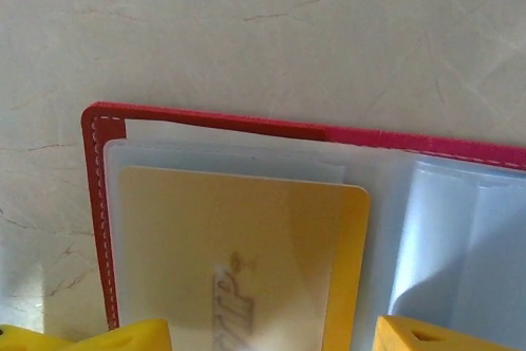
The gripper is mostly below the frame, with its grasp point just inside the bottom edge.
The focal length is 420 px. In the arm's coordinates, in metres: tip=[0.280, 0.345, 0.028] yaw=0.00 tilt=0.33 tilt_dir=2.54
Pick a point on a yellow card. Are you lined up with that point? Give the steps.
Yellow card: at (238, 278)
Going straight down, the gripper lands at: (277, 325)
Offset right in the picture ~ -0.009 m
Offset up in the picture ~ 0.012 m
Picture right, in the arm's axes = (cos(yaw), sin(yaw)) = (cos(0.00), sin(0.00)) = (1.000, 0.000)
Picture up, in the arm's axes = (-sin(yaw), cos(yaw)) = (0.000, 1.000)
Move = offset right * picture right + offset up * picture up = -0.009 * (1.000, 0.000) + 0.012 * (0.000, 1.000) = (-0.009, 0.012) m
Goal = tip + move = (0.280, 0.345) + (-0.009, 0.012) = (0.271, 0.357) m
Distance to move = sqrt((-0.009)**2 + 0.012**2) = 0.015 m
Lined up (within 0.02 m)? 0.015 < 0.02, so yes
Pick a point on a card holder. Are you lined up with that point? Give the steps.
Card holder: at (100, 204)
Going straight down, the gripper lands at: (277, 325)
Offset right in the picture ~ -0.051 m
Offset up in the picture ~ 0.024 m
Picture right, in the arm's axes = (cos(yaw), sin(yaw)) = (cos(0.00), sin(0.00)) = (1.000, 0.000)
Picture up, in the arm's axes = (-sin(yaw), cos(yaw)) = (0.000, 1.000)
Move = offset right * picture right + offset up * picture up = -0.051 * (1.000, 0.000) + 0.024 * (0.000, 1.000) = (-0.051, 0.024) m
Goal = tip + move = (0.280, 0.345) + (-0.051, 0.024) = (0.229, 0.369) m
Distance to move = sqrt((-0.051)**2 + 0.024**2) = 0.056 m
Lined up (within 0.02 m)? 0.056 >= 0.02, so no
